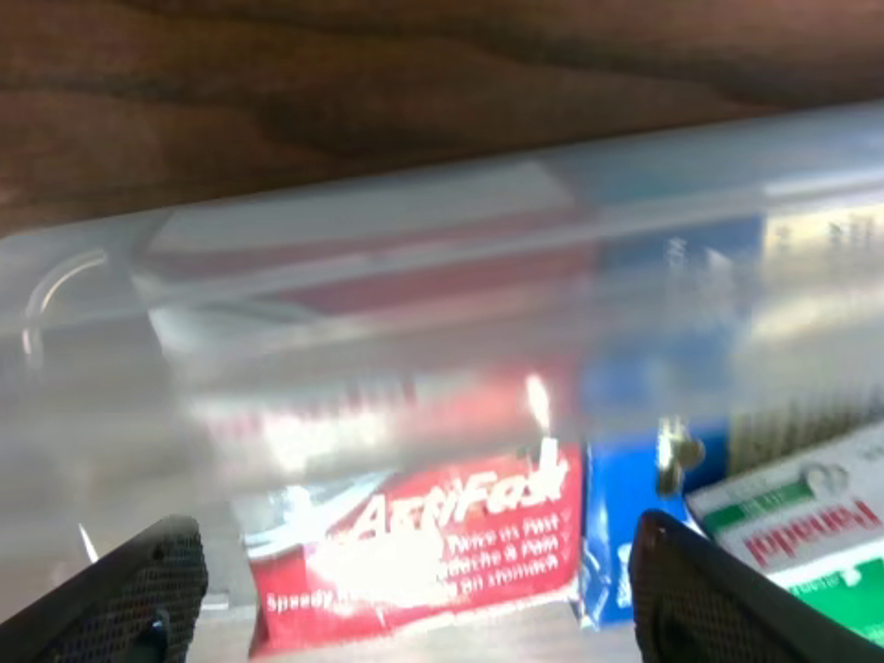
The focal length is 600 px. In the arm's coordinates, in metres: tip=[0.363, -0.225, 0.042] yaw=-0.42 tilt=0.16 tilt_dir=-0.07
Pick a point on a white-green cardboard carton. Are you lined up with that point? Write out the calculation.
White-green cardboard carton: at (853, 522)
Going straight down, the gripper lands at: (369, 396)
Error right in the image ~ 0.083 m
Error up in the image ~ -0.004 m
Image right, in the arm's axes = (cos(yaw), sin(yaw)) = (cos(-0.42), sin(-0.42)) = (0.913, -0.408)
Image up, in the arm's axes = (-sin(yaw), cos(yaw)) = (0.408, 0.913)
Move = error right * image right + error up * image up = 0.083 * (0.913, -0.408) + (-0.004) * (0.408, 0.913) = (0.074, -0.038) m
Target = tip + move = (0.363, -0.225) + (0.074, -0.038) = (0.437, -0.263) m
Length of the move = sqrt(0.074**2 + (-0.038)**2) = 0.083 m
Lined up (within 0.02 m)? 0.083 >= 0.02, so no
